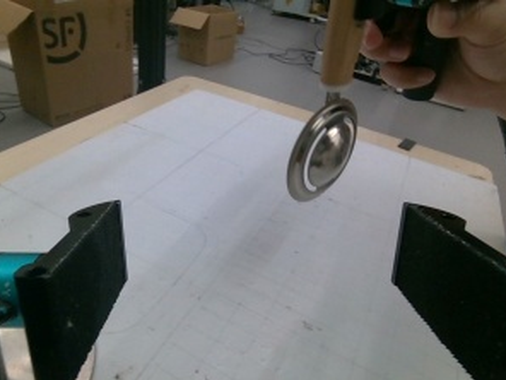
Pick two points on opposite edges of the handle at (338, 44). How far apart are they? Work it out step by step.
Physical span ≈ 1.8 cm
Endpoints: (325, 43), (359, 47)
Span in pixels = √((359 - 325)² + (47 - 43)²) = 34 px
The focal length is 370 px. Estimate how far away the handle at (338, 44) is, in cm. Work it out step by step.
Distance from the camera = focal length · physical span / span in pixels = 370 · 1.8 / 34 = 19.6 cm
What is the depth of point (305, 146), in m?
0.217
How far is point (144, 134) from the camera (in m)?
0.516
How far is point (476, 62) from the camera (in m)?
0.253
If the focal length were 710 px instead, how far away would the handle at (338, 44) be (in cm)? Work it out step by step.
Distance from the camera = focal length · physical span / span in pixels = 710 · 1.8 / 34 = 37.6 cm
